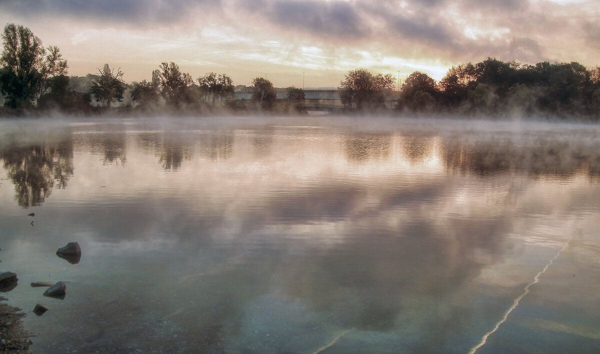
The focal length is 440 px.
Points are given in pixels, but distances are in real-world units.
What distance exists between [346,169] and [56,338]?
16392 mm

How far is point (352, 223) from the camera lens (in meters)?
11.7

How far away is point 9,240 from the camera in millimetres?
9867

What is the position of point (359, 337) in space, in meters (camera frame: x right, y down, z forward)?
(0.84, 2.26, 6.21)

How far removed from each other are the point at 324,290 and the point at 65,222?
25.0 feet

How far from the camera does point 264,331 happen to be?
6301 mm

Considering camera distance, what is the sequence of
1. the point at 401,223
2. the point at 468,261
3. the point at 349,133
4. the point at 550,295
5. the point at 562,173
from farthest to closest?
1. the point at 349,133
2. the point at 562,173
3. the point at 401,223
4. the point at 468,261
5. the point at 550,295

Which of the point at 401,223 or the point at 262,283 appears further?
the point at 401,223

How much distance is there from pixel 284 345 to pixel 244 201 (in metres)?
8.23

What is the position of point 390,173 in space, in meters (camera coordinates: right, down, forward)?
(4.18, -0.14, 20.23)

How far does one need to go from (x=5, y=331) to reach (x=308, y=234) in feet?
20.7

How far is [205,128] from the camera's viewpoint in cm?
5912

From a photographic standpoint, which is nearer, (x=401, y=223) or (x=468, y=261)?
(x=468, y=261)

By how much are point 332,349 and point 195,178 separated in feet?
43.8

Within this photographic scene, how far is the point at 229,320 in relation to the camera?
21.5 feet

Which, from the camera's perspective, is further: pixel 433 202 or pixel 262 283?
pixel 433 202

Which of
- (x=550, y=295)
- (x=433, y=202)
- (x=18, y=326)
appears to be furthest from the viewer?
(x=433, y=202)

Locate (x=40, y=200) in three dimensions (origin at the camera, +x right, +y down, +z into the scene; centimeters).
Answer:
(-837, 74, 1415)

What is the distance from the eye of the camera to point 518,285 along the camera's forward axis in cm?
791

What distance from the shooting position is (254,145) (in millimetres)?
33125

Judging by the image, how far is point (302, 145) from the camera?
33062 millimetres

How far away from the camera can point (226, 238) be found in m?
10.2

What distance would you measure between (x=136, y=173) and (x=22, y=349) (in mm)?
14559
